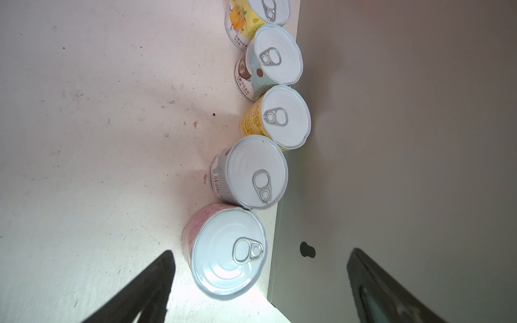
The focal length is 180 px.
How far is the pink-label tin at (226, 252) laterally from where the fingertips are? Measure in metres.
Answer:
0.029 m to the left
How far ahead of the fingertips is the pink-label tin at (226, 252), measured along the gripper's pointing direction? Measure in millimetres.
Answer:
51 mm
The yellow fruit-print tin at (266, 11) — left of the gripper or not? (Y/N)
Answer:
N
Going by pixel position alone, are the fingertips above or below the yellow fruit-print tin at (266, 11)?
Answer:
below
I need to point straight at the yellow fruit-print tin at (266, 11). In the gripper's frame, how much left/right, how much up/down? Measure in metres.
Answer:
0.011 m to the right; 0.141 m up
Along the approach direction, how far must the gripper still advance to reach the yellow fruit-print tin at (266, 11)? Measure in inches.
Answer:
8.7 in
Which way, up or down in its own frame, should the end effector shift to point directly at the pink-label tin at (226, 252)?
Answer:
down
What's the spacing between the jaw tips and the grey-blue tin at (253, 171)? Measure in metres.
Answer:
0.104 m
